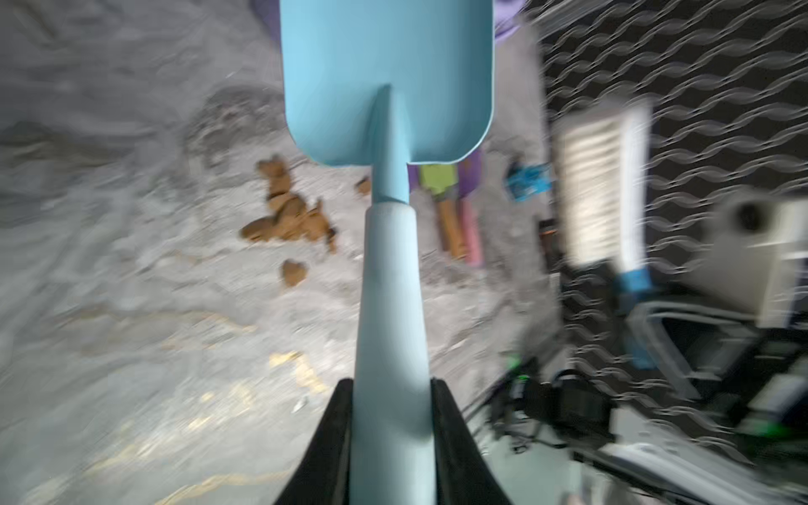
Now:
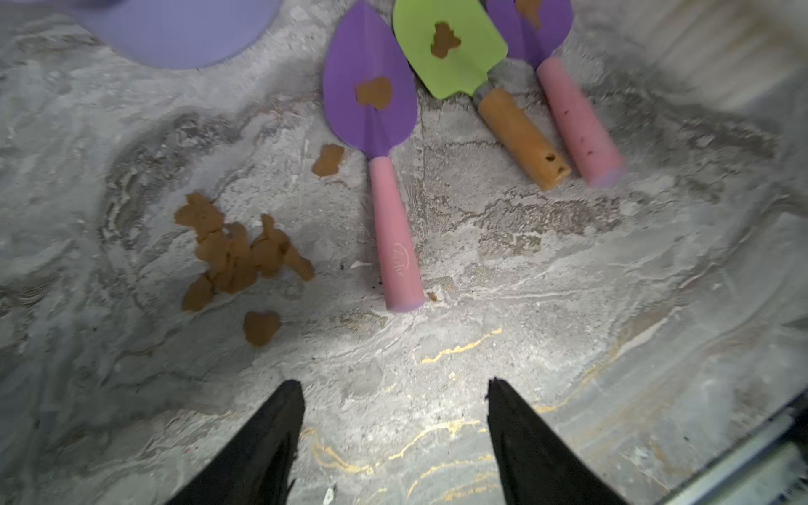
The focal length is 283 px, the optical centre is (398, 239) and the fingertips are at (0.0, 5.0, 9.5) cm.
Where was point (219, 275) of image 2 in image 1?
[283, 224]
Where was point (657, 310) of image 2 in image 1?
[465, 333]
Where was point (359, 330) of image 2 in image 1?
[349, 297]
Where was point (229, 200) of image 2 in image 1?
[298, 176]
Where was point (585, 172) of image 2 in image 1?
[466, 258]
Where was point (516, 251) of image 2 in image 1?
[430, 282]
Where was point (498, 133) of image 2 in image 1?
[443, 220]
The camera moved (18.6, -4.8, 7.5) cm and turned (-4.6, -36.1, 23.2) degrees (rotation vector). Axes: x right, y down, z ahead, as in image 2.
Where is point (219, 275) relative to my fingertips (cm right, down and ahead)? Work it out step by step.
Match in image 1: (283, 224)
Lens distortion: small
With the camera's turn undone = (283, 224) rotated by (4.6, 36.1, -23.2) degrees = (462, 211)
Disparity in x = 462 - 219 = 243 px
Pixels from centre = 462 - 398 = 64 px
Depth = (focal length * move right - pixels from centre * move ahead) / disparity = (283 * 18.6 - 64 * 7.5) / 243 = (5263.8 - 480) / 243 = 4783.8 / 243 = 19.7 cm
Right of the camera: about -12.4 cm
Down from the camera: about 2.3 cm
From the fingertips = (right, down, depth) - fingertips = (-12.4, 2.3, 19.7) - (0.0, 5.0, 9.5) = (-12.4, -2.7, 10.2) cm
Is that point where the fingertips would close? no
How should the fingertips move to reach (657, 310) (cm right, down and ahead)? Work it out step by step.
Match in image 1: (465, 333)
Lens distortion: small
With the camera's turn undone = (465, 333) rotated by (4.6, 36.1, -23.2) degrees = (771, 252)
Disparity in x = 771 - 657 = 114 px
Pixels from centre = 771 - 398 = 373 px
Depth = (focal length * move right - pixels from centre * move ahead) / disparity = (283 * 18.6 - 373 * 7.5) / 114 = (5263.8 - 2797.5) / 114 = 2466.3 / 114 = 21.6 cm
Right of the camera: about 19.9 cm
Down from the camera: about 5.1 cm
From the fingertips = (right, down, depth) - fingertips = (19.9, 5.1, 21.6) - (0.0, 5.0, 9.5) = (19.9, 0.1, 12.1) cm
Is that point where the fingertips would close? no
